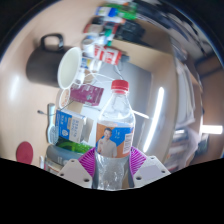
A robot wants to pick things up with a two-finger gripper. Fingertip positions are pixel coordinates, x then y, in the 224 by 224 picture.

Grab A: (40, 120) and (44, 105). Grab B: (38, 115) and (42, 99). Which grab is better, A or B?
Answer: A

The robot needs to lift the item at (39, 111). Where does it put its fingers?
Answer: [[40, 119], [44, 104]]

